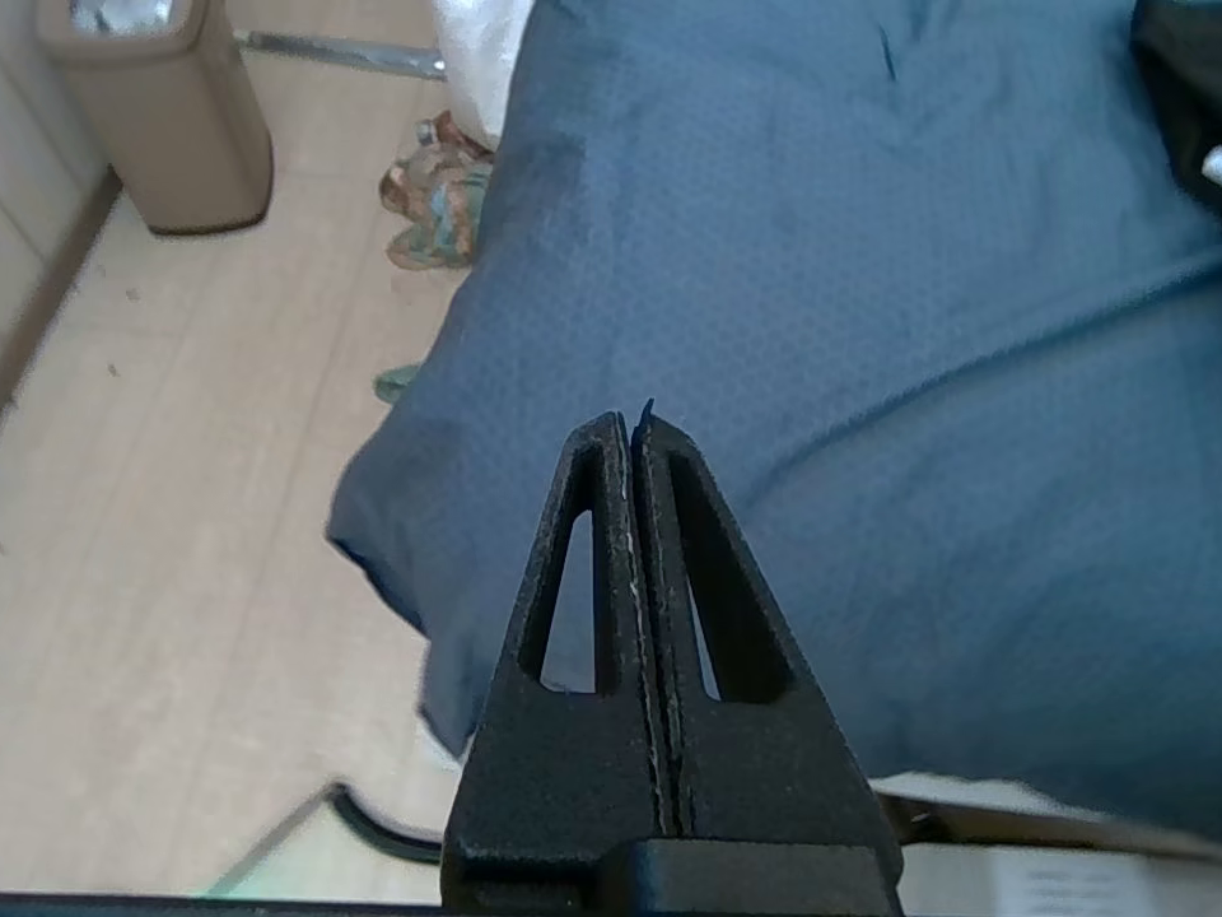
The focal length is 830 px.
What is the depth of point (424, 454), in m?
0.38
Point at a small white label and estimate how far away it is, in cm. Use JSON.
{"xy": [1054, 874], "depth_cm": 56.4}
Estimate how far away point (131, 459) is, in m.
1.03
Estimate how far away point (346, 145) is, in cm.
133.6
